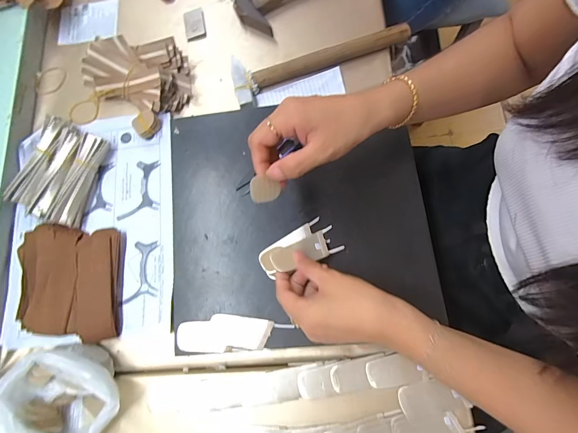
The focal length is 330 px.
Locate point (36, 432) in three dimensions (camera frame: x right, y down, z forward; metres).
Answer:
(-0.265, 0.227, 0.343)

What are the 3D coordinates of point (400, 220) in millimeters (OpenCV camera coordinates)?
(135, 5, 399)

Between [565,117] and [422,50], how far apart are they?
2.902 feet

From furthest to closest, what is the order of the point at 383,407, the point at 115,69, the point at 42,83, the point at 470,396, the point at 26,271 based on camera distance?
the point at 42,83
the point at 115,69
the point at 26,271
the point at 383,407
the point at 470,396

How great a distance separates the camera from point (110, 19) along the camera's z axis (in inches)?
20.53

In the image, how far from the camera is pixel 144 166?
448mm

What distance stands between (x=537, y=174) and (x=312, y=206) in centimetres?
22.0

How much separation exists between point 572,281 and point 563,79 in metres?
0.13

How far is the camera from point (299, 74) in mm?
459

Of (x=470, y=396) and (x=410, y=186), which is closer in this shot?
(x=470, y=396)

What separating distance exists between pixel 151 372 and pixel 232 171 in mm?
261

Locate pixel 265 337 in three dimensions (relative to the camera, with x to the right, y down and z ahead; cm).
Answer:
(-2.6, 13.4, 36.3)

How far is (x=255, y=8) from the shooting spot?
1.547ft

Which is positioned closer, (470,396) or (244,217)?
(470,396)

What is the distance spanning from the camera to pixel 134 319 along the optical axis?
40.4 centimetres

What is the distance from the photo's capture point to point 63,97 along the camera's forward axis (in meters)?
0.50

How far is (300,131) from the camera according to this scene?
282 mm

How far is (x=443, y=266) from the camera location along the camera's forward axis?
409mm

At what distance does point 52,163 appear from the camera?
43.4 cm

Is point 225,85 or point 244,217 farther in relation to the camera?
point 225,85

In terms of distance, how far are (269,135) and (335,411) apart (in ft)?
0.97

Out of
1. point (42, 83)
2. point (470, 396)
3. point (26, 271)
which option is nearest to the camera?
point (470, 396)

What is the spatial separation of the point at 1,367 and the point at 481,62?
0.64 metres
